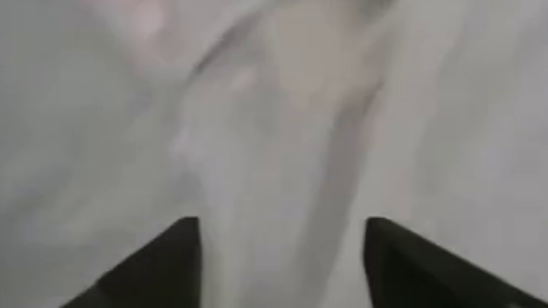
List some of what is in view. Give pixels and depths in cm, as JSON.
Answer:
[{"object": "cloth", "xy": [277, 68], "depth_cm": 19.6}]

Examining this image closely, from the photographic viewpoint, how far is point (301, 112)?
19.5 centimetres

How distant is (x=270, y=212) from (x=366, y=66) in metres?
0.064

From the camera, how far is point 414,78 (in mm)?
196

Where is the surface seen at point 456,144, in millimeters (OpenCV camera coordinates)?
(65, -4, 193)

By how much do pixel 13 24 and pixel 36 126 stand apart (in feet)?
0.141

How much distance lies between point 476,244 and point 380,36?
8.2 cm

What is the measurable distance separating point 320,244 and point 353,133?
4.2 cm

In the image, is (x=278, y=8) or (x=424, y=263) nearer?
(x=424, y=263)

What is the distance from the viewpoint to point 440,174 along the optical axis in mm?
191

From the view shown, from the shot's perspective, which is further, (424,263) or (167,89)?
(167,89)

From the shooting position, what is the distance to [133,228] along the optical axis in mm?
188

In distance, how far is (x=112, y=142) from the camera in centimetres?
19.3

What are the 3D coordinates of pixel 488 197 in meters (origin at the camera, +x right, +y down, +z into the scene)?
(0.075, 0.015, 0.190)

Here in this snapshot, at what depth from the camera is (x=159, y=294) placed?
7.2cm

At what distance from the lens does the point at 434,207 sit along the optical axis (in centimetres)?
19.0

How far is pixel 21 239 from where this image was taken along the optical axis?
187mm
